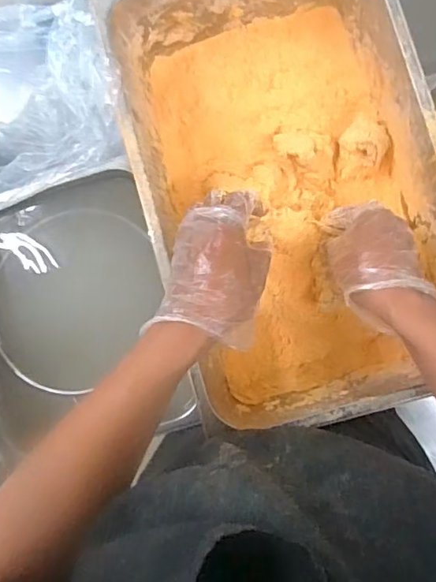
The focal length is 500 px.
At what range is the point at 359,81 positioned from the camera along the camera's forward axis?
64.5 centimetres

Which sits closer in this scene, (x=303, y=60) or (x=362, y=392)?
(x=362, y=392)

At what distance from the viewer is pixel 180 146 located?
0.662 metres

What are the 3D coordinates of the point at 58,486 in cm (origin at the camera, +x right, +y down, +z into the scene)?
(-11.6, 14.4, 38.8)

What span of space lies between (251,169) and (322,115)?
0.393ft

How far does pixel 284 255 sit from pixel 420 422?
10.40 inches

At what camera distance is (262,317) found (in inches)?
25.33

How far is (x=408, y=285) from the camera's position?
1.530 ft

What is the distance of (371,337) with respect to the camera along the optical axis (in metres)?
0.628

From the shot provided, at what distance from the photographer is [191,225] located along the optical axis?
0.479 meters

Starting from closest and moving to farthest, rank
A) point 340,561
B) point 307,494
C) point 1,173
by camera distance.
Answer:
1. point 340,561
2. point 307,494
3. point 1,173

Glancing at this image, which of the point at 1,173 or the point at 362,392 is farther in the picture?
the point at 1,173

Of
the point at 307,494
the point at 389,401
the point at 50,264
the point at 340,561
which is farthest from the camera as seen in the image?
the point at 50,264

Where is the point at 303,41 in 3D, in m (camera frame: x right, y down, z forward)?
(0.116, -0.334, 0.639)

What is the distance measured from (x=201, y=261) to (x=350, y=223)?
0.594 ft

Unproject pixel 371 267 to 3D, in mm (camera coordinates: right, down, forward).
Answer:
(154, -24, 484)

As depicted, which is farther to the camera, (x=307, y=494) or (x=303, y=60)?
(x=303, y=60)

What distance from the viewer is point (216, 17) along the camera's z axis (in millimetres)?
623

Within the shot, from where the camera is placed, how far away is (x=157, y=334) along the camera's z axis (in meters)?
0.434

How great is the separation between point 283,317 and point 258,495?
0.331 metres

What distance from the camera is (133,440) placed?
1.356 ft

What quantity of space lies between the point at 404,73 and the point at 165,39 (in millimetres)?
308

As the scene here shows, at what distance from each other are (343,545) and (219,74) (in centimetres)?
55.7
